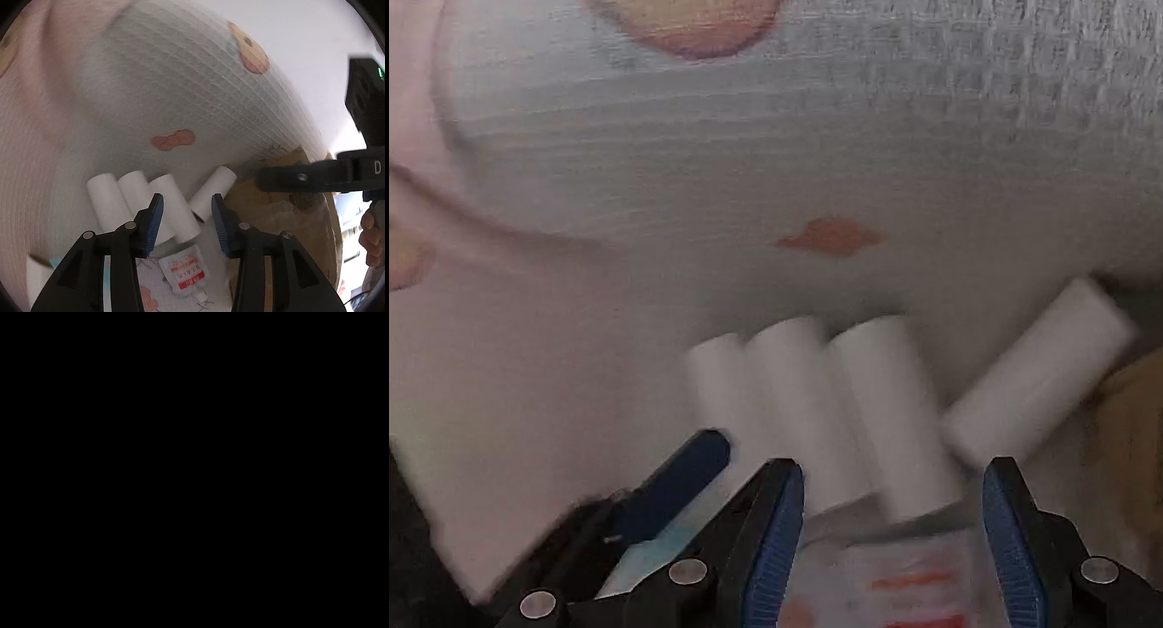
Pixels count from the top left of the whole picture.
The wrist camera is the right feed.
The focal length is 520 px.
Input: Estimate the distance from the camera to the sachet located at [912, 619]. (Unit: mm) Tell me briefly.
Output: 234 mm, roughly.
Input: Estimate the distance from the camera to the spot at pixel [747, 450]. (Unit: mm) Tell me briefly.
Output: 258 mm, roughly.
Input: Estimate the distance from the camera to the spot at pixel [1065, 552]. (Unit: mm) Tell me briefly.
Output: 72 mm, roughly.
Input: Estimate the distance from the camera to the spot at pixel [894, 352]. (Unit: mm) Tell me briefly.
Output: 243 mm, roughly.
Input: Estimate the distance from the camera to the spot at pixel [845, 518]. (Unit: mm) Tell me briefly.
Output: 267 mm, roughly.
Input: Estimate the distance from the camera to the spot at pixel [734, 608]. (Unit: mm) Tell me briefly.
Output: 72 mm, roughly.
